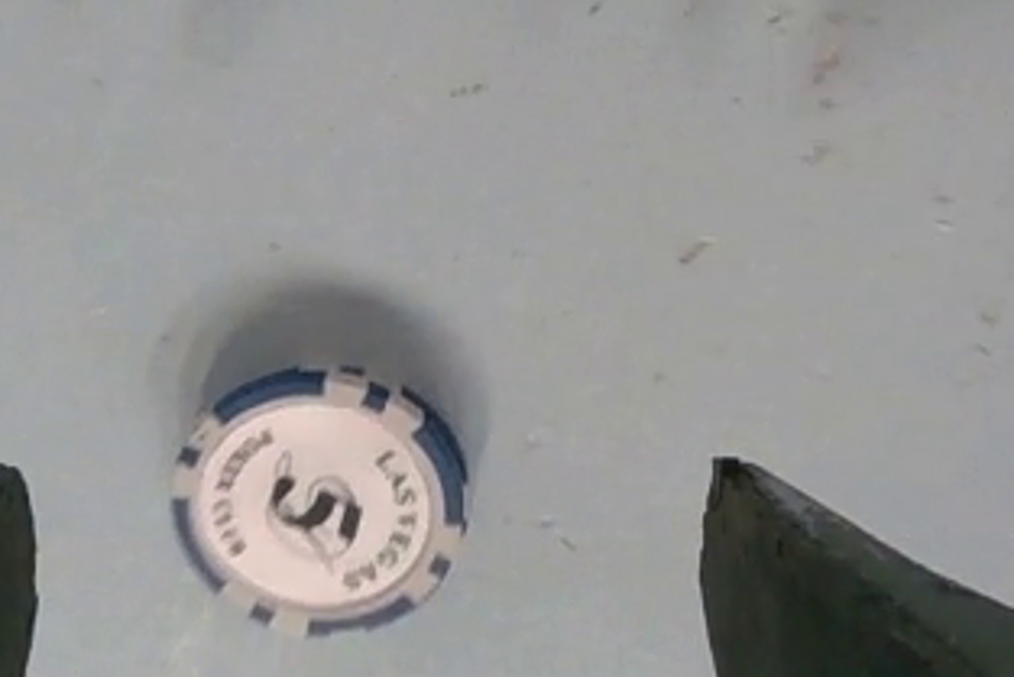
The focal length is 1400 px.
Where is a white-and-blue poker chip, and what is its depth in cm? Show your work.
Location: (315, 490)
Edge pixels: (173, 502), (464, 502)
Apparent size = 464 - 173 = 291 px
Physical size ≈ 4.0 cm
Depth = focal length × physical size / apparent size = 1400 × 4.0 / 291 = 19.2 cm
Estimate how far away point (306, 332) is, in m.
0.191
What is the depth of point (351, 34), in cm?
17.4
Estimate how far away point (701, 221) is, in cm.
18.1
